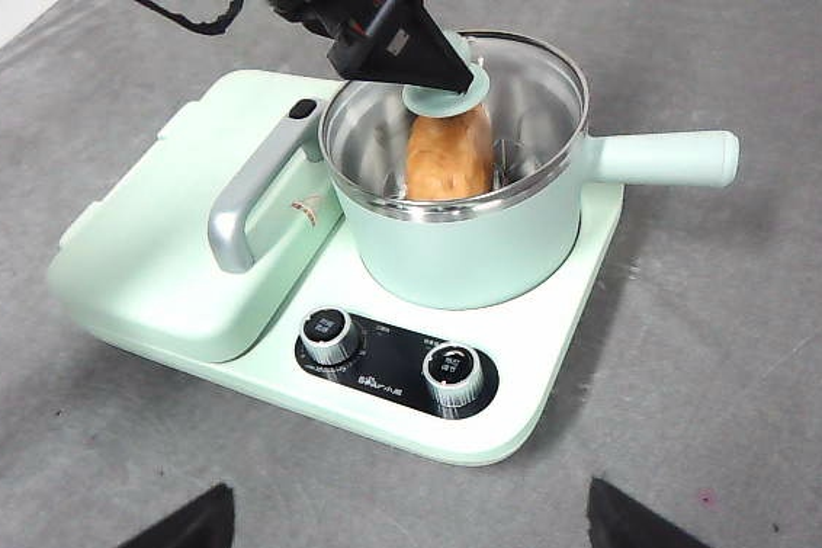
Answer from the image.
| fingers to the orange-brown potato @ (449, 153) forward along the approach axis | 29 cm |
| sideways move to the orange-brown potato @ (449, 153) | right: 2 cm |
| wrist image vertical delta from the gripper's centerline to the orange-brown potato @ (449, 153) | up: 4 cm |
